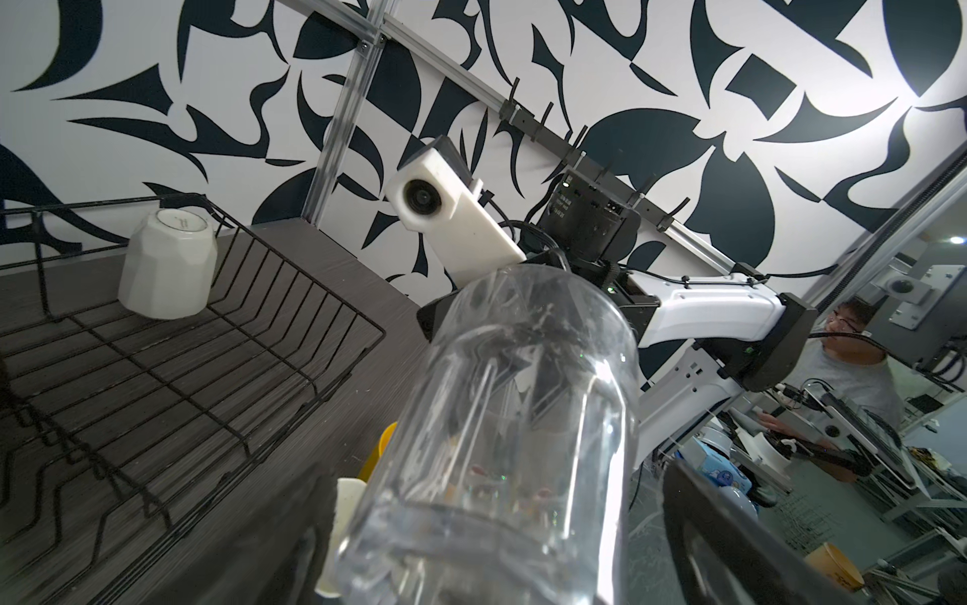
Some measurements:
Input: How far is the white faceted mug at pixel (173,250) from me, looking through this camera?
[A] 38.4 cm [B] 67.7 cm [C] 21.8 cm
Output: [A] 38.4 cm
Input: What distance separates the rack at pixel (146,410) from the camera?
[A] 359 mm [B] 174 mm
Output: [A] 359 mm
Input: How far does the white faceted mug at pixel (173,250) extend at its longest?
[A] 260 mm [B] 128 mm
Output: [B] 128 mm
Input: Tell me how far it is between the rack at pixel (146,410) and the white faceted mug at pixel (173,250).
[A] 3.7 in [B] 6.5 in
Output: [B] 6.5 in
